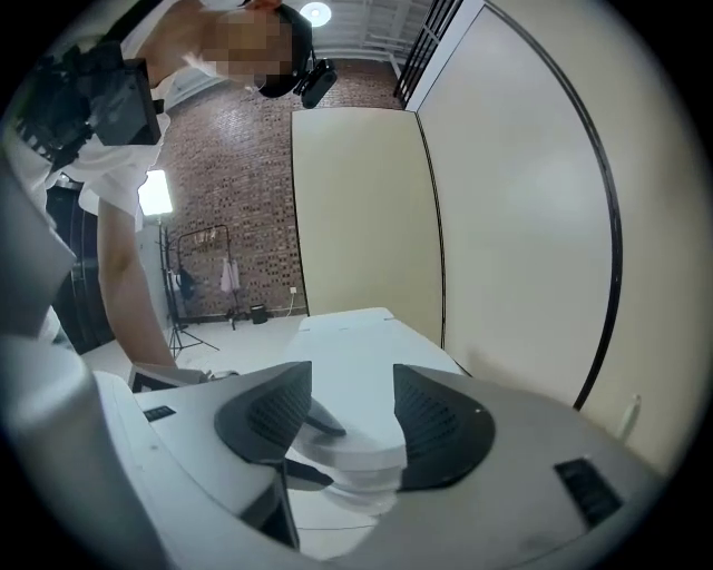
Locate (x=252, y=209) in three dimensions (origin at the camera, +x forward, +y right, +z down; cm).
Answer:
(219.5, -146.8, -107.4)

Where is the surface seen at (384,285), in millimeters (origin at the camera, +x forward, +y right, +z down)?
(978, 200, 22)

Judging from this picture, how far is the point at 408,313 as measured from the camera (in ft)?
3.326

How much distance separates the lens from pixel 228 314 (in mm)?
2181

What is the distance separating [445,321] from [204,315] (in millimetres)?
3381

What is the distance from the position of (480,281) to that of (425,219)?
485 mm

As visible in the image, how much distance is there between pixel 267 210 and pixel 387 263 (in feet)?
6.952

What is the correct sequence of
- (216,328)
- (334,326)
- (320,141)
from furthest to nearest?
(216,328) → (320,141) → (334,326)

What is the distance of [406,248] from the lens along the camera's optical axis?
96.0cm

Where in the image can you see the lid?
[357,355]

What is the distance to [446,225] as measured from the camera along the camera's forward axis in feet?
2.947

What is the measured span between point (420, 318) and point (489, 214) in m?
0.712

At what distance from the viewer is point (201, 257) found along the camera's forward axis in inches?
86.12

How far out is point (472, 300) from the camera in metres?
0.756

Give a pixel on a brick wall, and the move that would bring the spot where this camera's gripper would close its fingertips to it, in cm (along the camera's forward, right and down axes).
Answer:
[234,210], offset (206.1, -177.2, -113.8)

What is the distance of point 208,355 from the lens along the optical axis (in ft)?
4.176

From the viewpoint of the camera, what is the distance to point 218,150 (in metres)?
1.995

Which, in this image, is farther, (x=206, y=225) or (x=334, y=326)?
(x=206, y=225)
